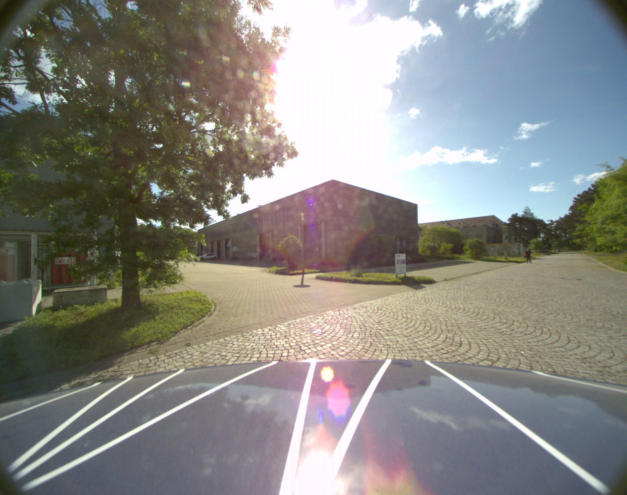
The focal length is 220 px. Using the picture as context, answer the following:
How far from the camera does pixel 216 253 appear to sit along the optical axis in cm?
6215

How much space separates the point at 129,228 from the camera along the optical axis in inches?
195

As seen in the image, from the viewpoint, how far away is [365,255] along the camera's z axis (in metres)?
30.8

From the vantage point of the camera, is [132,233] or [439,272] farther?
[439,272]

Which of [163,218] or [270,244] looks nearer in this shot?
[163,218]

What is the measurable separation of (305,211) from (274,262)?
27.8 feet

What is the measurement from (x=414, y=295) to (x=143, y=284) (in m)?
8.41

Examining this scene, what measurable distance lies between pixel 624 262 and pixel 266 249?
1563 inches

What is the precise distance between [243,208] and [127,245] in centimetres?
274

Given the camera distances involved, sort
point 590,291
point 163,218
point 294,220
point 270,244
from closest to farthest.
point 163,218 → point 590,291 → point 294,220 → point 270,244

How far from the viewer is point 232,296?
8.03 meters

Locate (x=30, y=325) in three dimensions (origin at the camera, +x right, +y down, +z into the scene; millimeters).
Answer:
(-6067, 1614, 4700)

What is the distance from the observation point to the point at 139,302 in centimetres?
562

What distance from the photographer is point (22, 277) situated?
26.6 ft

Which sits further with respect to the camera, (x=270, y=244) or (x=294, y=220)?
(x=270, y=244)

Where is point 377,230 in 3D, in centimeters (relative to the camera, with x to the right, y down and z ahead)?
(947, -292, 3299)

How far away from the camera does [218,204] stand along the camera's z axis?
16.7 feet

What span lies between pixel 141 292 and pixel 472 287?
11.8 metres

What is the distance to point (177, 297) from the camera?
7719mm

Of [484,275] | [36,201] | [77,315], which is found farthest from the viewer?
[484,275]

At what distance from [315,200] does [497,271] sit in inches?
749

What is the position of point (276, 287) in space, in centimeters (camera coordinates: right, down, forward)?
(-172, 170, 995)

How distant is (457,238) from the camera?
155 feet
